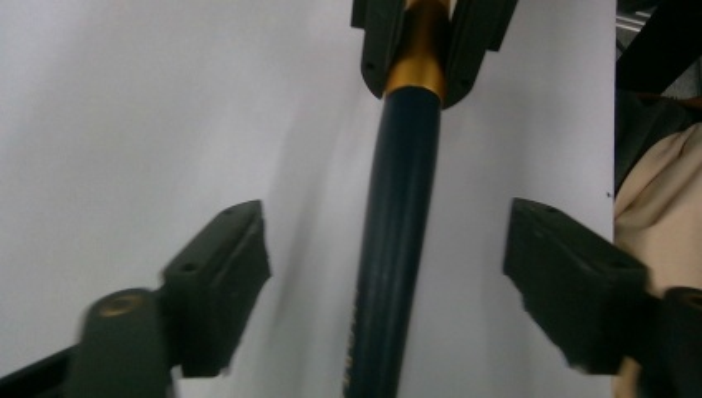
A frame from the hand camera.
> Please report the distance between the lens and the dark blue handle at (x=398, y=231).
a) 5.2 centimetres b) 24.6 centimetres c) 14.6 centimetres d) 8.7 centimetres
d
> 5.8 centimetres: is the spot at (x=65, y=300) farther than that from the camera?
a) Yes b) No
a
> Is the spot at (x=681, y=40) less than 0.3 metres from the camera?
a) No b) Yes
a
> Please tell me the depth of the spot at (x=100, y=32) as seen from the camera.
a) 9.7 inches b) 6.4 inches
b
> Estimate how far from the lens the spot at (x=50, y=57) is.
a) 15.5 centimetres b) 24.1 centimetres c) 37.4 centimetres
a
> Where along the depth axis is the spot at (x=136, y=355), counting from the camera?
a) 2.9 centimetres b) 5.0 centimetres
b
